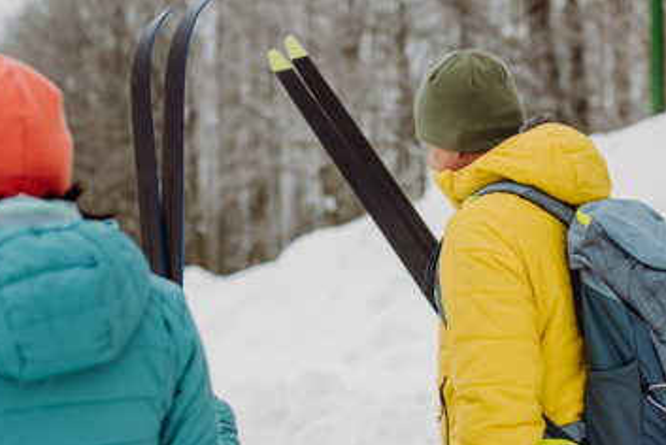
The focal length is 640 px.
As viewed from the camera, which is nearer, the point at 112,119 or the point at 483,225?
the point at 483,225

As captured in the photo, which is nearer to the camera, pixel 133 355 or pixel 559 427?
pixel 133 355

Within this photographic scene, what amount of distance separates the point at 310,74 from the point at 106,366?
4.34ft

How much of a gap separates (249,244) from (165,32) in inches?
460

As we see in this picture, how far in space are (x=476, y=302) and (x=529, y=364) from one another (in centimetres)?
17

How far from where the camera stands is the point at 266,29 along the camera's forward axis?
21.0 m

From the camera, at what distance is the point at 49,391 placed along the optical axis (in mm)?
1061

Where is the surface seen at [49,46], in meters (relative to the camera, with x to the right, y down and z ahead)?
(-8.27, -5.14, 20.22)

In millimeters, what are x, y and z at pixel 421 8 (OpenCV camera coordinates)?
(2321, -5487, 16876)

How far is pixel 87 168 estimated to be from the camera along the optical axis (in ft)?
65.7

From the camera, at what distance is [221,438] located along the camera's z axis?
4.55 ft

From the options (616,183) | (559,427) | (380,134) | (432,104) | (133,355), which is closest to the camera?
(133,355)

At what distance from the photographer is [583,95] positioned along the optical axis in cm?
1348

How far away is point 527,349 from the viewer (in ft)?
4.24

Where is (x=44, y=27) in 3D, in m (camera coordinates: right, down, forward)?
(-8.50, -5.74, 20.45)

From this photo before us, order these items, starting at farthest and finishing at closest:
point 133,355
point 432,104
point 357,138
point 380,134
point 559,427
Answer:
point 380,134, point 357,138, point 432,104, point 559,427, point 133,355

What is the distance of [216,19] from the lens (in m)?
21.7

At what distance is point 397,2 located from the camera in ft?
56.1

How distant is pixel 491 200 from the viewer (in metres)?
1.42

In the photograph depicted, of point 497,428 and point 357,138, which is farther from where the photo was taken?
point 357,138

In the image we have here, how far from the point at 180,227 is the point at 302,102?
574 millimetres

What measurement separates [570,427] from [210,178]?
78.0 ft

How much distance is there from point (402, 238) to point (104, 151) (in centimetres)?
1891
